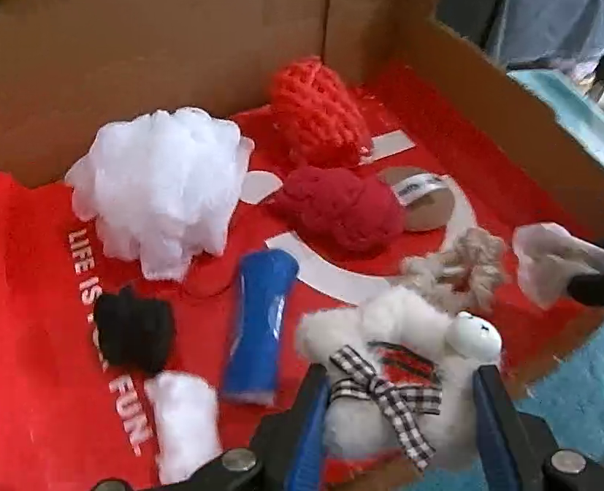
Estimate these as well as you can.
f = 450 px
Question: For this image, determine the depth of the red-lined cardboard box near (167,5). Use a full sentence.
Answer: The red-lined cardboard box near (167,5) lies at roughly 236 millimeters from the camera.

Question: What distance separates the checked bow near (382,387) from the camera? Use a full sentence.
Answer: The checked bow near (382,387) is at a depth of 110 millimeters.

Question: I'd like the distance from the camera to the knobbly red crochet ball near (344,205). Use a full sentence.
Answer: The z-distance from the camera to the knobbly red crochet ball near (344,205) is 238 millimeters.

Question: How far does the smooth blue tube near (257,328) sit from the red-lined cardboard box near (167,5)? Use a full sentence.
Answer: A string stretched from the red-lined cardboard box near (167,5) to the smooth blue tube near (257,328) would measure 195 millimeters.

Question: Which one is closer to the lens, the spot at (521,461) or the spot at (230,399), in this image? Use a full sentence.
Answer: Of the spot at (521,461) and the spot at (230,399), the camera is closer to the spot at (521,461).

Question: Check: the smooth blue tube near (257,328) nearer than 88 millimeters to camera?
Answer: no

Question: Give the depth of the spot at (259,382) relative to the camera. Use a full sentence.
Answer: From the lens, the spot at (259,382) is about 189 millimeters away.

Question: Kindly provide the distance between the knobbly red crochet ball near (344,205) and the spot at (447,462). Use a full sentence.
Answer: Going straight from the knobbly red crochet ball near (344,205) to the spot at (447,462) covers 156 millimeters.

